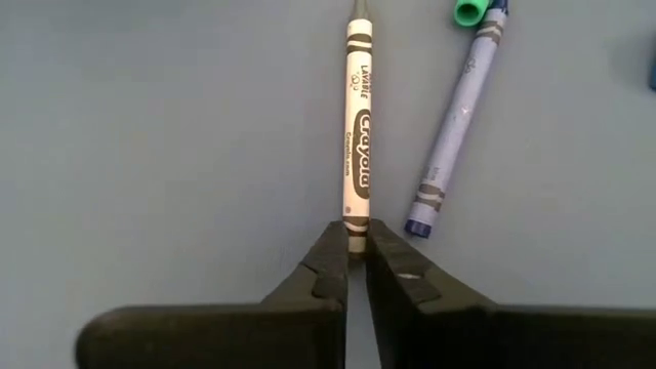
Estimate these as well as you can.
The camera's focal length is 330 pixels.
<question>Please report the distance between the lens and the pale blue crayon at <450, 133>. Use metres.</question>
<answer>I'd say 0.110 m.</answer>
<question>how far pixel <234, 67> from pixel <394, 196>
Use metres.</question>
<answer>It's about 0.072 m.</answer>
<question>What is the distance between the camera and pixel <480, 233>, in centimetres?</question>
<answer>Maybe 11.0 cm.</answer>
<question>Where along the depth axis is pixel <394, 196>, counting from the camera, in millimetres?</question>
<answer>112 mm, roughly.</answer>
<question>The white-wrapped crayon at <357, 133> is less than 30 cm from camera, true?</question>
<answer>yes</answer>
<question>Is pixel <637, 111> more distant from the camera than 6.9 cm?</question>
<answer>yes</answer>
